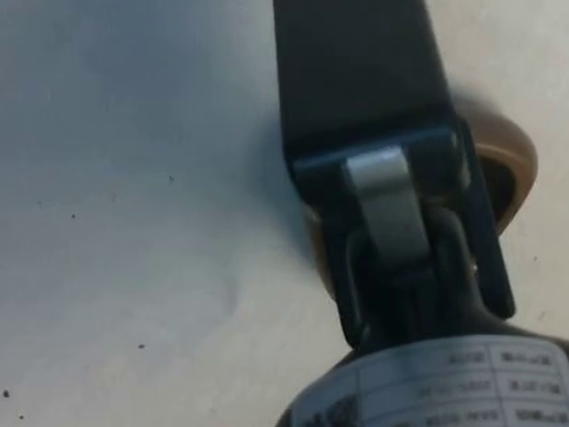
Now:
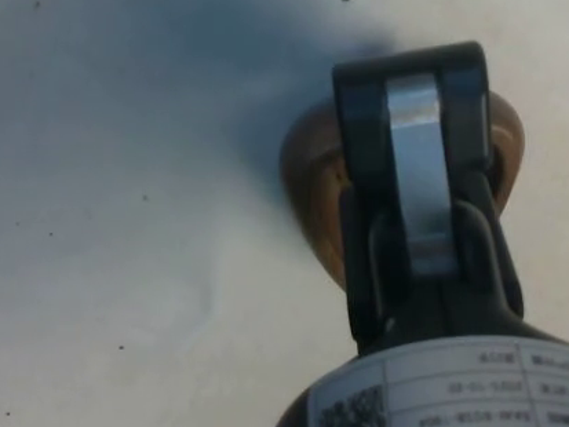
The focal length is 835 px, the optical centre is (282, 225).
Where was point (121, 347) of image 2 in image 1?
[140, 346]
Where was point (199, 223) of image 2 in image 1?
[224, 209]
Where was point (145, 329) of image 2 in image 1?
[164, 327]
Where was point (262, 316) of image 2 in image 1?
[286, 315]
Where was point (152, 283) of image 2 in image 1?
[173, 274]
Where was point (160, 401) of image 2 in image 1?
[177, 408]
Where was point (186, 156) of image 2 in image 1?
[213, 133]
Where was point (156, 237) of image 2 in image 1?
[179, 223]
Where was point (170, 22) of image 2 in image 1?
out of view
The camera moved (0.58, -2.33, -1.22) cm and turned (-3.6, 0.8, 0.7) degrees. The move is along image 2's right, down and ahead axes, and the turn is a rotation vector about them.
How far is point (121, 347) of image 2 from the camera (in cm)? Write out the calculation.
Match in image 1: (140, 346)
Lens distortion: small
With the camera's turn undone = (140, 346) rotated by (3.6, -0.8, -0.7) degrees = (130, 295)
Parallax in y = 295 - 347 = -52 px
Pixels from centre = 295 - 225 = 70 px
Depth = (focal length * move down - pixels from centre * move ahead) / parallax = (835 * (-2.33) - 70 * (-1.22)) / (-52) = (-1945.55 - (-85.4)) / (-52) = -1860.15 / (-52) = 35.8 cm
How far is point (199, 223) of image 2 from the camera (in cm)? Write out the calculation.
Match in image 1: (224, 209)
Lens distortion: small
With the camera's turn undone = (224, 209) rotated by (3.6, -0.8, -0.7) degrees = (212, 157)
Parallax in y = 157 - 223 = -66 px
Pixels from centre = 157 - 225 = -68 px
Depth = (focal length * move down - pixels from centre * move ahead) / parallax = (835 * (-2.33) - (-68) * (-1.22)) / (-66) = (-1945.55 - 82.96) / (-66) = -2028.51 / (-66) = 30.7 cm
